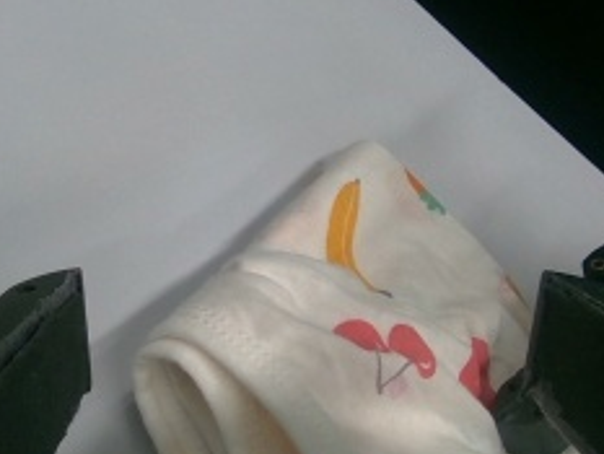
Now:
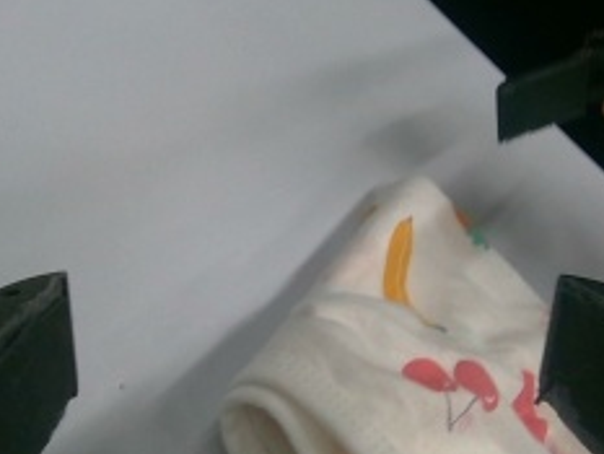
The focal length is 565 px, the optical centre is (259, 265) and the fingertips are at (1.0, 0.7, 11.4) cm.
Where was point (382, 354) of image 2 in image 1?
[312, 312]
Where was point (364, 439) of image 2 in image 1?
[284, 395]
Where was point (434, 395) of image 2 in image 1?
[363, 355]
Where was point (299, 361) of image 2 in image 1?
[218, 314]
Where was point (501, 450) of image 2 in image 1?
[438, 414]
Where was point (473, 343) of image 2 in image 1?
[419, 309]
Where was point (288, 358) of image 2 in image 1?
[207, 310]
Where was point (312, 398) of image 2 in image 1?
[229, 351]
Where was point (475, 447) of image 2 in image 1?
[409, 410]
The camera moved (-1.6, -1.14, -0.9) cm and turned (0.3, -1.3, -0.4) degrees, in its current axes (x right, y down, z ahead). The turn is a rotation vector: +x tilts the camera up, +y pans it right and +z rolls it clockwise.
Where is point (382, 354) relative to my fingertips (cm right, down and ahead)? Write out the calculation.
Match in image 1: (312, 312)
Lens distortion: small
With the camera's turn undone = (312, 312) rotated by (-0.3, 1.3, 0.4) degrees = (325, 316)
Shift in x = 325 - 382 = -57 px
Pixels from centre = 325 - 259 = 66 px
Depth = (focal length * move right - pixels from centre * move ahead) / shift = (565 * (-1.6) - 66 * (-0.9)) / (-57) = (-904 - (-59.4)) / (-57) = -844.6 / (-57) = 14.8 cm
Right of the camera = (x - centre x) * depth / focal length = (382 - 259) * 14.8 / 565 = 3.2 cm
Down from the camera = (y - centre y) * depth / focal length = (354 - 265) * 14.8 / 565 = 2.3 cm
Offset = (right, down, depth) - fingertips = (3.2, 2.3, 14.8) - (1.0, 0.7, 11.4) = (2.2, 1.6, 3.4) cm
Between the fingers? no
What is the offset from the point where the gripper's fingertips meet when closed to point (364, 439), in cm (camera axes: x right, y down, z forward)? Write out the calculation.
Match in image 1: (284, 395)
Lens distortion: small
With the camera's turn undone = (284, 395) rotated by (-0.3, 1.3, 0.4) degrees = (296, 398)
Shift in x = 296 - 364 = -68 px
Pixels from centre = 296 - 259 = 37 px
Depth = (focal length * move right - pixels from centre * move ahead) / shift = (565 * (-1.6) - 37 * (-0.9)) / (-68) = (-904 - (-33.3)) / (-68) = -870.7 / (-68) = 12.8 cm
Right of the camera = (x - centre x) * depth / focal length = (364 - 259) * 12.8 / 565 = 2.4 cm
Down from the camera = (y - centre y) * depth / focal length = (439 - 265) * 12.8 / 565 = 3.9 cm
Offset = (right, down, depth) - fingertips = (2.4, 3.9, 12.8) - (1.0, 0.7, 11.4) = (1.4, 3.2, 1.4) cm
Between the fingers? no
